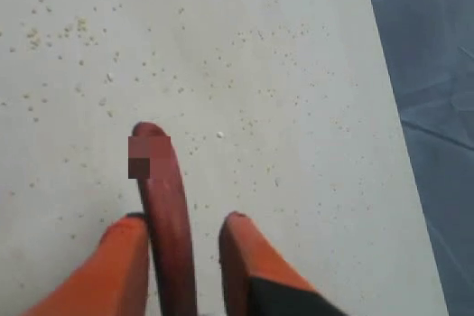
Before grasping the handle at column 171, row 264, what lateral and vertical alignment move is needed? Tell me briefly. Approximately 0.005m left and 0.007m down.
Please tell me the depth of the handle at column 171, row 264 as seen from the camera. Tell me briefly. Looks like 0.123m.
